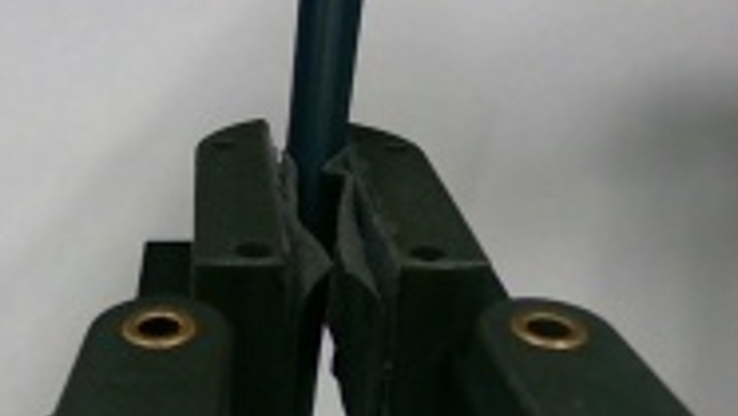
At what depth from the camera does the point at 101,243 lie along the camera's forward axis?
277 millimetres

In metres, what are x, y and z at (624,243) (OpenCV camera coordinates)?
(0.081, 0.012, 0.294)

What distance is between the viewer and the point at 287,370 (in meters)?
0.084

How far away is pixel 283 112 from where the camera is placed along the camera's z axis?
1.136 ft

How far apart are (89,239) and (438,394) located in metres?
0.218

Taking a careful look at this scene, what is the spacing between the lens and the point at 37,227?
281 millimetres

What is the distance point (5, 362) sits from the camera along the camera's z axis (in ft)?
0.761

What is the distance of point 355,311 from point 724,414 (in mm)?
182

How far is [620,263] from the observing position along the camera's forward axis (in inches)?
11.23

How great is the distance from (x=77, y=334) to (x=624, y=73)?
257 mm

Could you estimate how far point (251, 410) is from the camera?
3.30 inches

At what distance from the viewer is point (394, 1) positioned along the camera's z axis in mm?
435

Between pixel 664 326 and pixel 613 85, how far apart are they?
0.143 metres

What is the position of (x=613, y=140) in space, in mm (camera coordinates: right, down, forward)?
(90, -25, 343)

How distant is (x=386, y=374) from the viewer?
8.3 cm

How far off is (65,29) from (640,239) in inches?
10.69

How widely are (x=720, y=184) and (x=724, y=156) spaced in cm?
2.0

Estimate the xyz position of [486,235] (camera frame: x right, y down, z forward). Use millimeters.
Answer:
(37, 9, 291)
